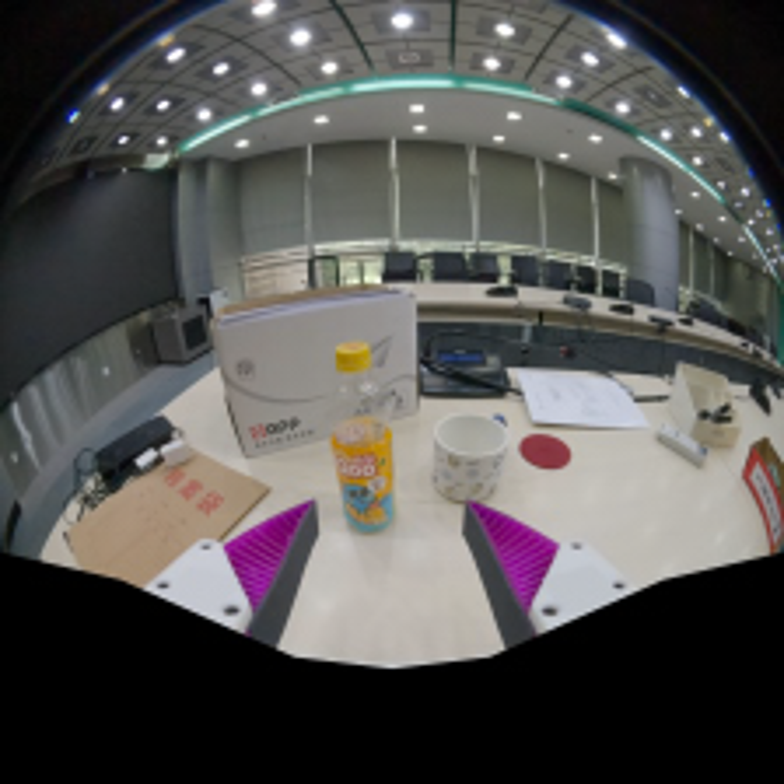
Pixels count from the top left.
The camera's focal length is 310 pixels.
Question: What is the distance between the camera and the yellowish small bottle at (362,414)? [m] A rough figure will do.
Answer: It's about 0.27 m away.

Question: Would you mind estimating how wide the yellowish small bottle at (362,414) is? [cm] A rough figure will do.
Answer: 5 cm

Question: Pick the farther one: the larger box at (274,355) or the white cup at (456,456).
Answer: The larger box is further.

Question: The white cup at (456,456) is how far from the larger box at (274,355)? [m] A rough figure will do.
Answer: Straight line: 0.27 m.

